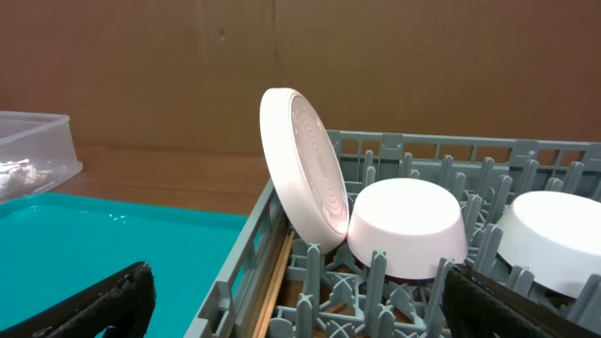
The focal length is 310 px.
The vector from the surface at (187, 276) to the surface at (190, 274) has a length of 3 millimeters.
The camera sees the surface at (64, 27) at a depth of 610 millimeters.
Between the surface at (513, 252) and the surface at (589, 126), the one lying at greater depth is the surface at (589, 126).
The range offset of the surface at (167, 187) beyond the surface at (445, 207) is 248 millimeters.
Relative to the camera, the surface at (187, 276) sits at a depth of 338 millimeters.
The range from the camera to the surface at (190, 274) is 339 millimeters.
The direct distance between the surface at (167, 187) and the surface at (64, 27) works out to 409 millimeters.
